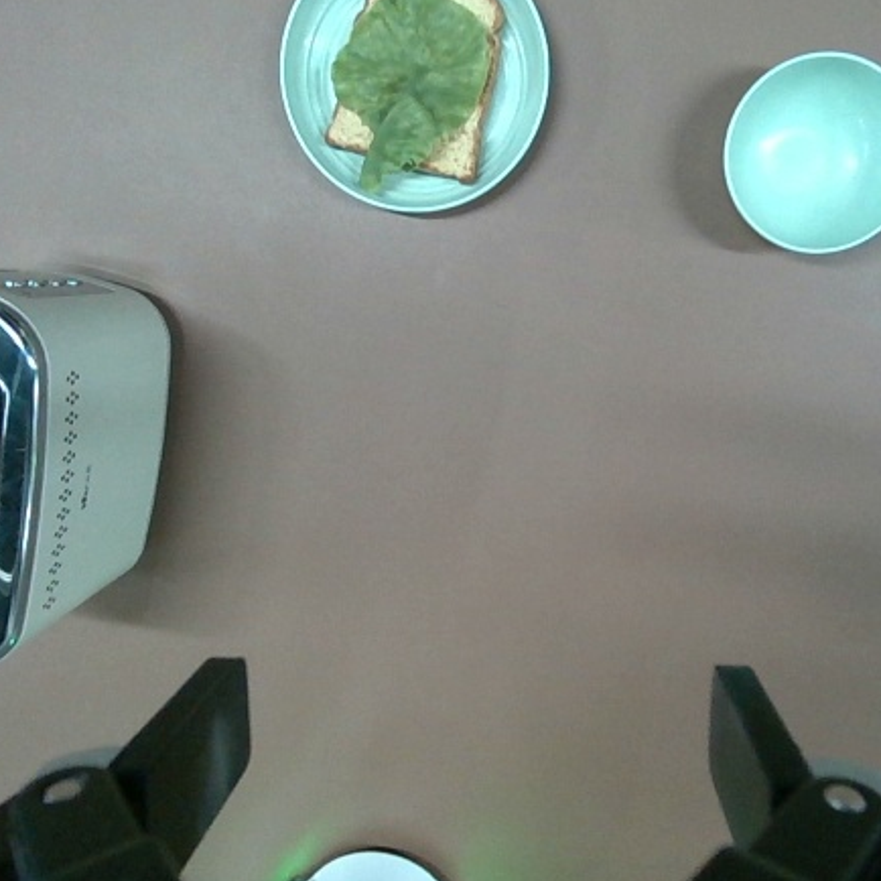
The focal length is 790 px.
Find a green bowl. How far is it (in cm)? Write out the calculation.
Pixel: (823, 137)
Edge pixels: (823, 53), (823, 252)
Size in pixels = 252 − 53 = 199 px
Actual size ≈ 13.5 cm
Depth = focal length × actual size / size in pixels = 790 × 13.5 / 199 = 53.6 cm
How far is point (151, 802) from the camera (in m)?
0.11
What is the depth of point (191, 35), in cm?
60.0
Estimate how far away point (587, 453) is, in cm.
64.2
